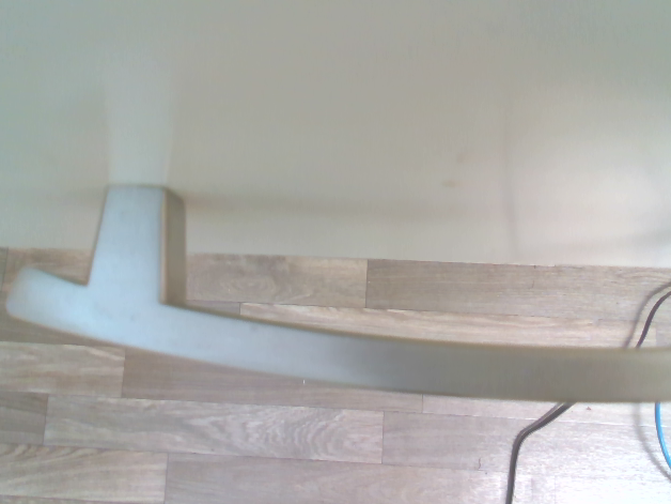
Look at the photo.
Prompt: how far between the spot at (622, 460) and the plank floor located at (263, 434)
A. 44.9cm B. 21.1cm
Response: A. 44.9cm

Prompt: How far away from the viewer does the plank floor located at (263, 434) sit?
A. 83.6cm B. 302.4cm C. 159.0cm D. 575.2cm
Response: A. 83.6cm

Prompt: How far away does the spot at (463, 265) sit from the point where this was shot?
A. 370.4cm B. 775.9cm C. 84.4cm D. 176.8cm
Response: C. 84.4cm

